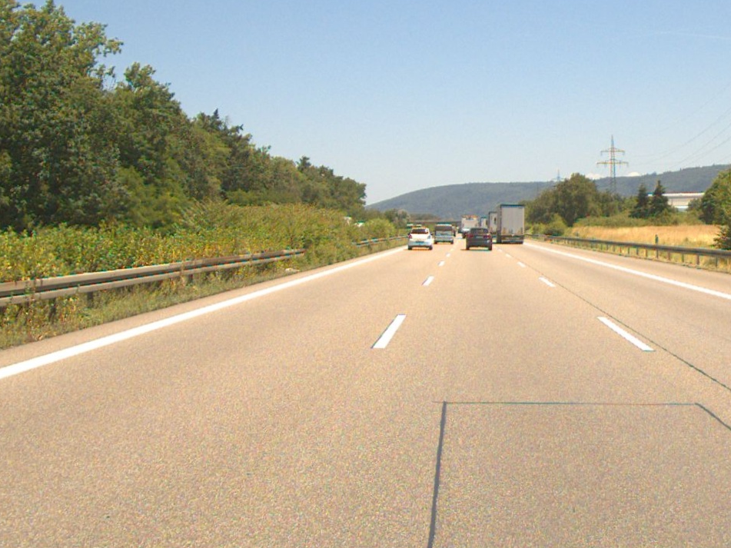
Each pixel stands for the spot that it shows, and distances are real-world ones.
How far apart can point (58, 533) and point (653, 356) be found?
32.2ft

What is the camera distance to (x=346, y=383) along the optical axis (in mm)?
12411

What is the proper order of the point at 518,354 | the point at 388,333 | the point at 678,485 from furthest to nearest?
the point at 388,333 > the point at 518,354 > the point at 678,485

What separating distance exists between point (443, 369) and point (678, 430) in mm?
4647

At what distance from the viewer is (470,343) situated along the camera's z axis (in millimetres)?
16756

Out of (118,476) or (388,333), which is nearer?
(118,476)

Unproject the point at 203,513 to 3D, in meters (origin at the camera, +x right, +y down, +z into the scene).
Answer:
(-0.86, 1.23, 6.88)

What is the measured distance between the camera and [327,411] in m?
10.4

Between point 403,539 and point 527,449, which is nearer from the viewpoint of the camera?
point 403,539

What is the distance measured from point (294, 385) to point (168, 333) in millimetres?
6421

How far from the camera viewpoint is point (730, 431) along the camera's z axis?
9455 millimetres

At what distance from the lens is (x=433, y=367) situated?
13.8 meters

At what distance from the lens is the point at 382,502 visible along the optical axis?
23.4 ft

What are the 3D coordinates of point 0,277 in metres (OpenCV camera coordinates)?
(-4.86, 0.03, 17.25)

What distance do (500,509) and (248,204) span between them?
37.7 metres

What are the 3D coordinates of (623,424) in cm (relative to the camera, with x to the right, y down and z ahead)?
(203, 113, 970)

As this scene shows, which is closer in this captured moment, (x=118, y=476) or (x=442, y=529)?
(x=442, y=529)

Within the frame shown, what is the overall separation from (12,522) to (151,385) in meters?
5.67

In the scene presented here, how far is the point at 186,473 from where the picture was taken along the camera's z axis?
7945 mm

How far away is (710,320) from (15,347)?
11219 millimetres

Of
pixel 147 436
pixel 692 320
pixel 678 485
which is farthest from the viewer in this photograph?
pixel 692 320

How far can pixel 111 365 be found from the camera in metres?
14.2

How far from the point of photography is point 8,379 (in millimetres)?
12783
